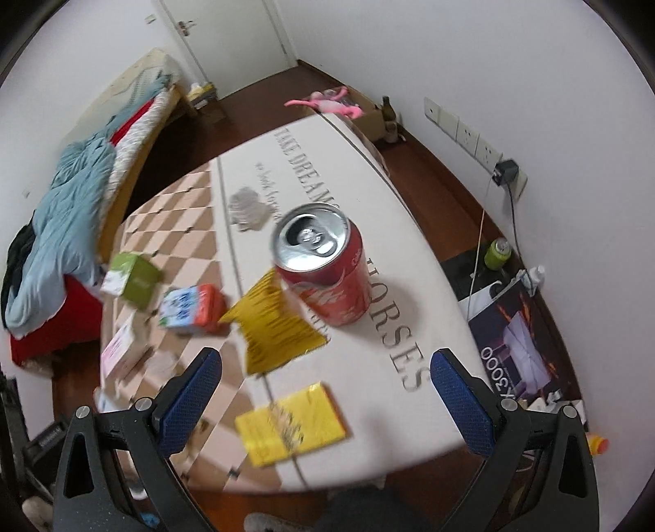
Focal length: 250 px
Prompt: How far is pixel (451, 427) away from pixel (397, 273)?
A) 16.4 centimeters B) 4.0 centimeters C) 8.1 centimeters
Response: A

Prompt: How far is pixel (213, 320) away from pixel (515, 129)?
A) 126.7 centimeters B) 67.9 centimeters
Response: B

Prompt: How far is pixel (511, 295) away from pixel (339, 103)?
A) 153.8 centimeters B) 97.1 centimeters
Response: B

